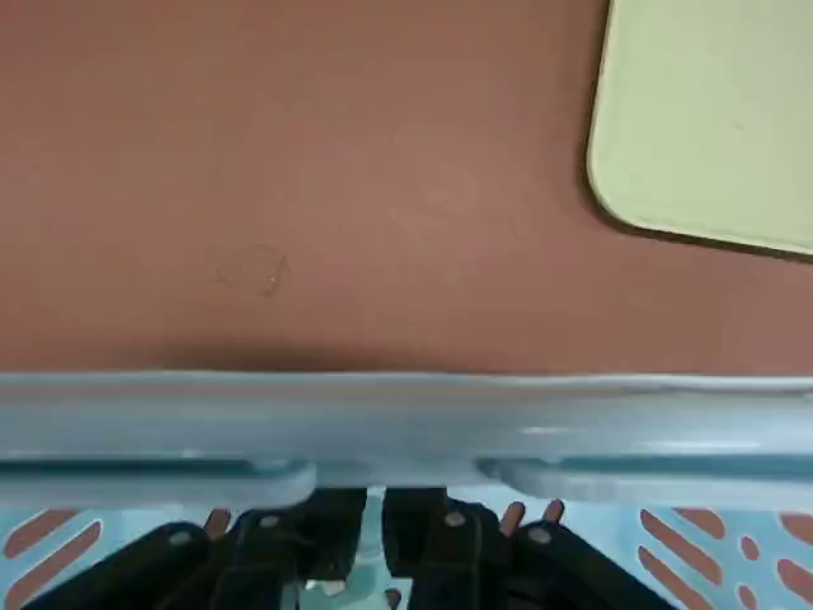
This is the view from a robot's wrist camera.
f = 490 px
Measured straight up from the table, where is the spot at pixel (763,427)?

17.9 centimeters

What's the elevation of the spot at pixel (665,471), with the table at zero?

17.6 centimeters

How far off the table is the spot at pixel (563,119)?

0.0 centimeters

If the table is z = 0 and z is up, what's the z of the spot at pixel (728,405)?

17.6 centimeters

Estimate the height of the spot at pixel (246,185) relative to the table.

0.0 centimeters

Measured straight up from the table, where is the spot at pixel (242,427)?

17.5 centimeters

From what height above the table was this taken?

24.9 centimeters

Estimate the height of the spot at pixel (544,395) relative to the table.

17.4 centimeters

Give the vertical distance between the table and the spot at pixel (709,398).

17.5 centimeters

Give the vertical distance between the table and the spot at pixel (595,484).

17.4 centimeters

